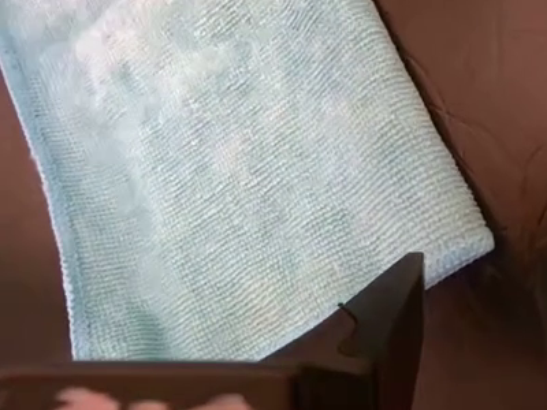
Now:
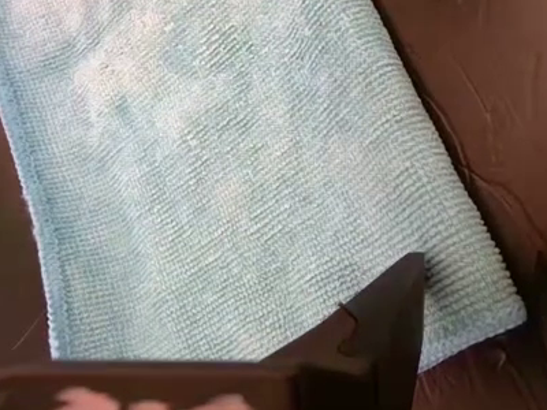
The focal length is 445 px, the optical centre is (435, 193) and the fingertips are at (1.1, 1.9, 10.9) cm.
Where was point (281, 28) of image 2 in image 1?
[277, 1]
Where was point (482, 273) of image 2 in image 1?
[456, 207]
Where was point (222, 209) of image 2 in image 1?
[223, 166]
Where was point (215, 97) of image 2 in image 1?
[216, 65]
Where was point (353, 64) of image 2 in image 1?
[345, 32]
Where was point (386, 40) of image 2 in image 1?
[373, 11]
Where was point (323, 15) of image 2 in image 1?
out of view
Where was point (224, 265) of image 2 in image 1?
[226, 217]
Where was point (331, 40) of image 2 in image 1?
[324, 11]
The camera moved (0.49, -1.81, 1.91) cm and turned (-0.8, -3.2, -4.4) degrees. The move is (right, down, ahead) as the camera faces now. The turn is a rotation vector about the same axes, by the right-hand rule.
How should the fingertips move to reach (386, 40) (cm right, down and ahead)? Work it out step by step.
Same point in image 1: (373, 11)
Lens distortion: small
With the camera's turn undone = (373, 11) rotated by (0.8, 3.2, 4.4) degrees = (412, 1)
Disparity in y = 1 - 40 = -39 px
Pixels from centre = 1 - 193 = -192 px
Depth = (focal length * move down - pixels from centre * move ahead) / disparity = (445 * (-1.81) - (-192) * 1.91) / (-39) = (-805.45 - (-366.72)) / (-39) = -438.73 / (-39) = 11.2 cm
Right of the camera = (x - centre x) * depth / focal length = (386 - 435) * 11.2 / 445 = -1.2 cm
Down from the camera = (y - centre y) * depth / focal length = (40 - 193) * 11.2 / 445 = -3.9 cm
Offset = (right, down, depth) - fingertips = (-1.2, -3.9, 11.2) - (1.1, 1.9, 10.9) = (-2.3, -5.8, 0.3) cm
Is that point where the fingertips would close? no
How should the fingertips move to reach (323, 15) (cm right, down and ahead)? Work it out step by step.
Same point in image 1: out of view, so can't triangulate
Depth by eye: about 12.6 cm
Right of the camera = (x - centre x) * depth / focal length = (323 - 435) * 12.6 / 445 = -3.2 cm
Down from the camera = (y - centre y) * depth / focal length = (15 - 193) * 12.6 / 445 = -5.0 cm
Offset = (right, down, depth) - fingertips = (-3.2, -5.0, 12.6) - (1.1, 1.9, 10.9) = (-4.3, -6.9, 1.7) cm
Is that point where the fingertips would close? no
